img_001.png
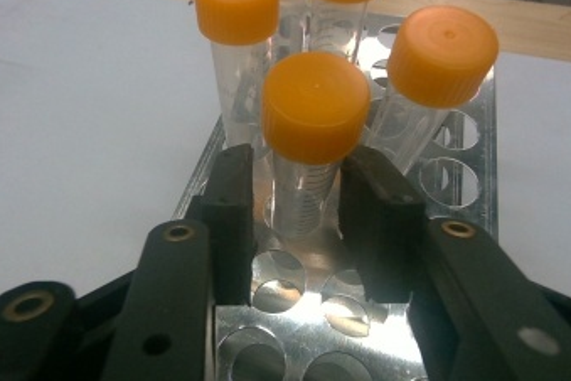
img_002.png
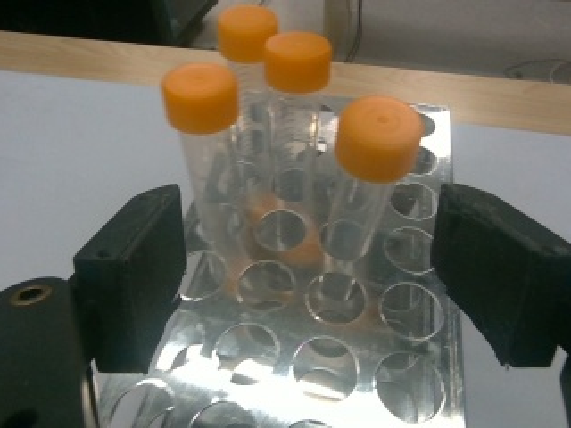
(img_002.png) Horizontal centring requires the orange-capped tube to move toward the left.
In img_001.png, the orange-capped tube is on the right.
